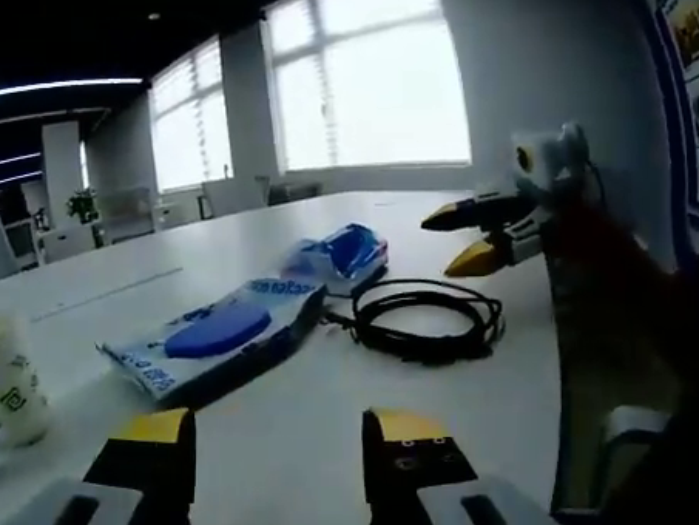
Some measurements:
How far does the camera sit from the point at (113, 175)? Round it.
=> The depth is 4.77m.
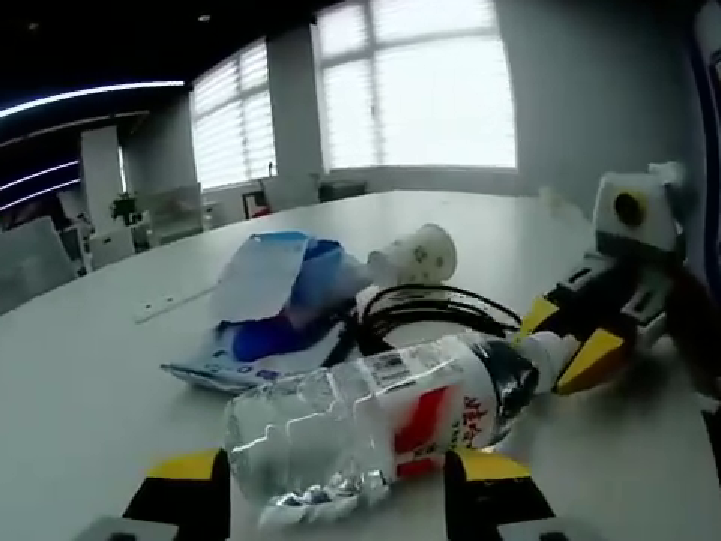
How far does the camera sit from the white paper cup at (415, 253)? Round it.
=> The depth is 0.33m.
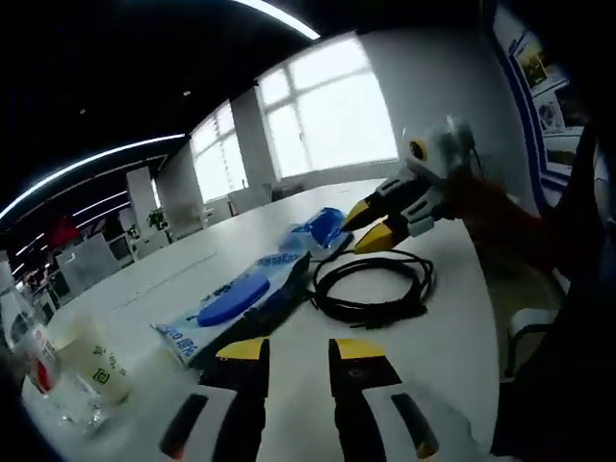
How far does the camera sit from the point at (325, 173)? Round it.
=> The depth is 2.50m.
